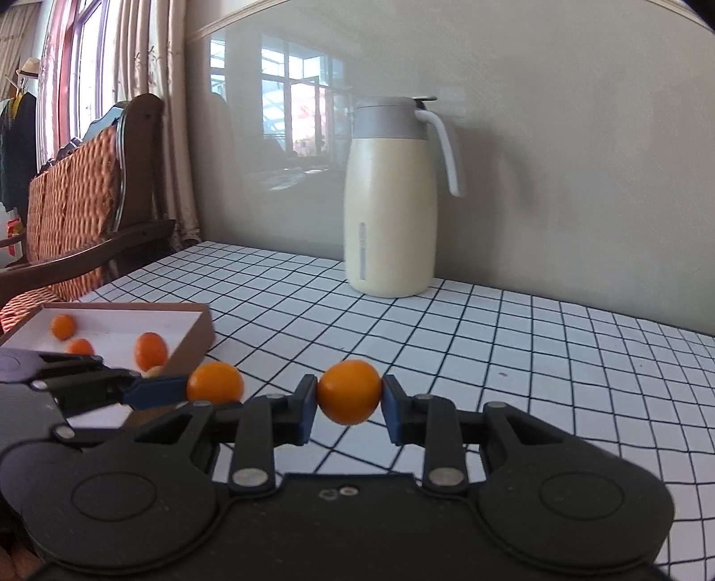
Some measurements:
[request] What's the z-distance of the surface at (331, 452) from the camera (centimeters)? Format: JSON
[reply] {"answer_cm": 23.7}
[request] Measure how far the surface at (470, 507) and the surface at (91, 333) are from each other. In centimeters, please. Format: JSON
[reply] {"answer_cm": 50.8}
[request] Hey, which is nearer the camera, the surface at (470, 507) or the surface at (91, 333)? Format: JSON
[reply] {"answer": "surface at (470, 507)"}
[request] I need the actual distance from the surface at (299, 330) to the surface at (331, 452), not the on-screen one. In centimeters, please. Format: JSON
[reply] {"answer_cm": 18.3}
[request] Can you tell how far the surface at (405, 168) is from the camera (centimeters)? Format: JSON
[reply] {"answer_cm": 39.2}
